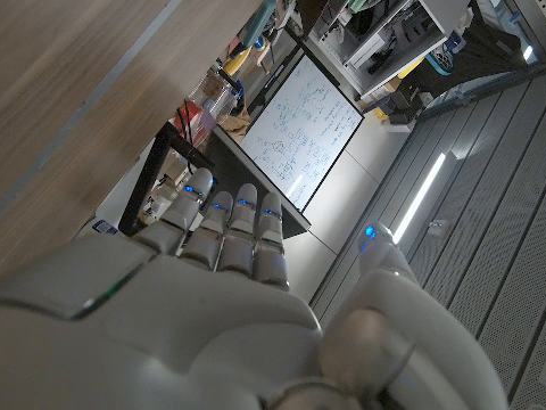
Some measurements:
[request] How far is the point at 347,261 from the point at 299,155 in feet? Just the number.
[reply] 3.4
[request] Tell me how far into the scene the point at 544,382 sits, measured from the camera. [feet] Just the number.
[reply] 3.1
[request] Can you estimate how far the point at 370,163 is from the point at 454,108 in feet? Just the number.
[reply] 3.1
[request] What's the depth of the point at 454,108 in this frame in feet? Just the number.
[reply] 8.2
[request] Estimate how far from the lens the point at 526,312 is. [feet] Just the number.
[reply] 3.7
